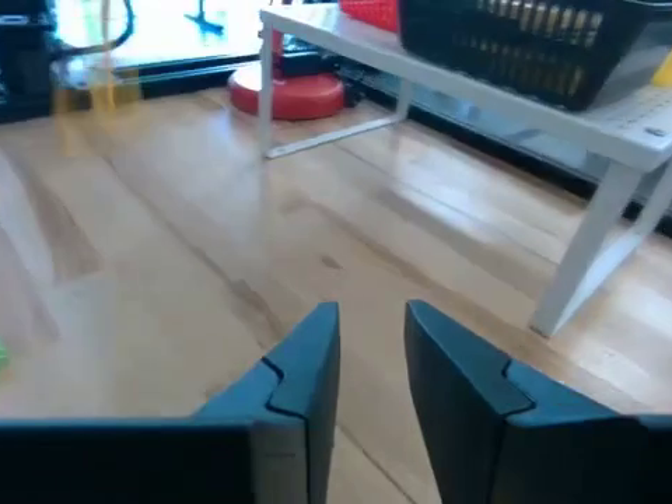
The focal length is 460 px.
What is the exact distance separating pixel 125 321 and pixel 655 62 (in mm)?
343

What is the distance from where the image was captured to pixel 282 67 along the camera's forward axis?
0.564m

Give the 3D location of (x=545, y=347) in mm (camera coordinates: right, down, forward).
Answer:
(135, 62, 292)

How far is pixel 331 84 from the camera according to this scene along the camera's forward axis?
575 millimetres

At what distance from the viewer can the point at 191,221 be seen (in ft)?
1.185

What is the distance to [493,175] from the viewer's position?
47.7 centimetres

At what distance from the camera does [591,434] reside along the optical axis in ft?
0.133

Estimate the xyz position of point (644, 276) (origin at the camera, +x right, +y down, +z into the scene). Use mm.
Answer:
(249, 20, 364)

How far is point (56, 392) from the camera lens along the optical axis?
0.233 m

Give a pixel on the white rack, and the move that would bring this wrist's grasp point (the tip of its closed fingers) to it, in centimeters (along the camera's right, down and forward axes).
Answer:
(650, 126), offset (14.8, -8.2, 11.8)

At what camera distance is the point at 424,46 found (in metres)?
0.285

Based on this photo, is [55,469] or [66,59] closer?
[55,469]

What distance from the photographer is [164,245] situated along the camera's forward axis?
336mm

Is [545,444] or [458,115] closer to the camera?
[545,444]

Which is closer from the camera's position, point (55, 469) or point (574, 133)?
point (55, 469)

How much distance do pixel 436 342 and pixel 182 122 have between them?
496mm

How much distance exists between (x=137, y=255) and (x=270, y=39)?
8.36 inches

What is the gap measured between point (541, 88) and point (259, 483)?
0.828 feet
